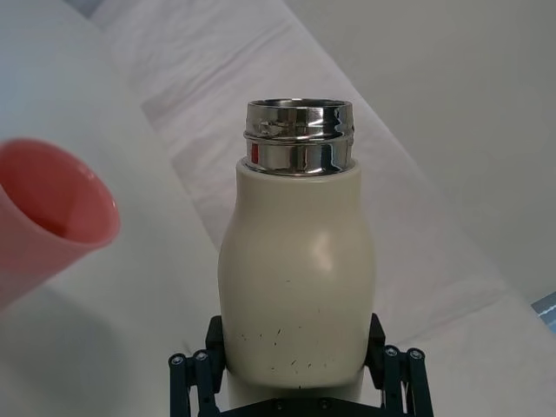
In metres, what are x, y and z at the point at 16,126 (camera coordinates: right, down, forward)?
(-0.233, -0.077, 0.299)

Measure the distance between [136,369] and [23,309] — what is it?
0.088m

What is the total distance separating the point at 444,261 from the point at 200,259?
328 millimetres

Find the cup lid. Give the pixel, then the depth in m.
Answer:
(42, 217), 0.202 m

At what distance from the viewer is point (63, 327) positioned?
0.723 ft

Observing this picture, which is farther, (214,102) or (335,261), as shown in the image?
(214,102)

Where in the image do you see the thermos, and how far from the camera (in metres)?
(296, 267), 0.124 metres

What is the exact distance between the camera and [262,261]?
0.414 ft

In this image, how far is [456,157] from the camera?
0.702 m

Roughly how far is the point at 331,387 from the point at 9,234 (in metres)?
0.150

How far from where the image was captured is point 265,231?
12.5 cm

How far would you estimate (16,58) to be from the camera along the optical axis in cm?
36.6

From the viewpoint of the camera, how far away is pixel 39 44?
0.427 meters

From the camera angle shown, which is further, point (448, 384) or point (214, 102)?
point (214, 102)

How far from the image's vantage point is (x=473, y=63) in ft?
2.294

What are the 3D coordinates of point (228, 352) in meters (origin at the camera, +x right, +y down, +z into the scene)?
(-0.023, 0.061, 0.150)

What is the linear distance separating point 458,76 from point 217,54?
1.620 ft

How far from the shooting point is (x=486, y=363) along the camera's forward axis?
43.0cm

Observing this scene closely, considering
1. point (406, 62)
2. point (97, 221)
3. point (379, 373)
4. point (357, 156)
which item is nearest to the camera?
point (379, 373)
